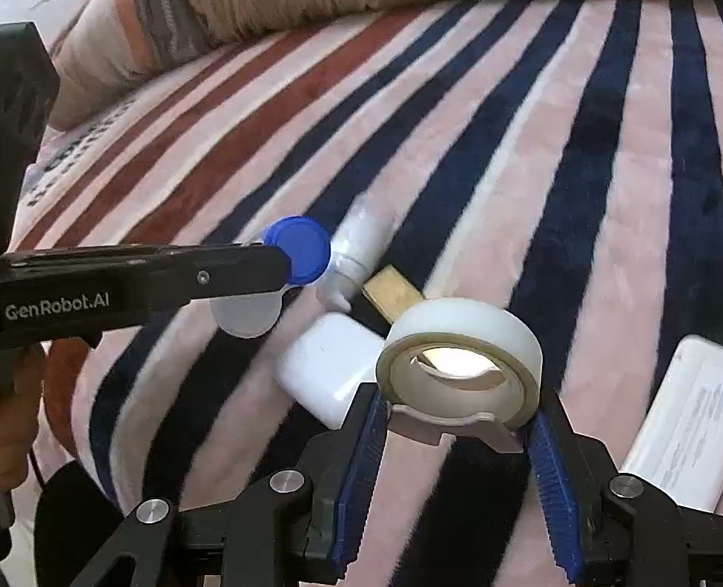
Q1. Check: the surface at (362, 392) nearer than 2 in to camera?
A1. Nope

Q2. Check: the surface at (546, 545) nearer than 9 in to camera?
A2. Yep

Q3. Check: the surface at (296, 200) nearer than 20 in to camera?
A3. Yep

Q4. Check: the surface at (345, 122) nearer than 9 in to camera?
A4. Nope

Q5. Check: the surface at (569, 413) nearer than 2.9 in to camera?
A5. Nope

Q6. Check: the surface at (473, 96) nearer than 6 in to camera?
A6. Nope

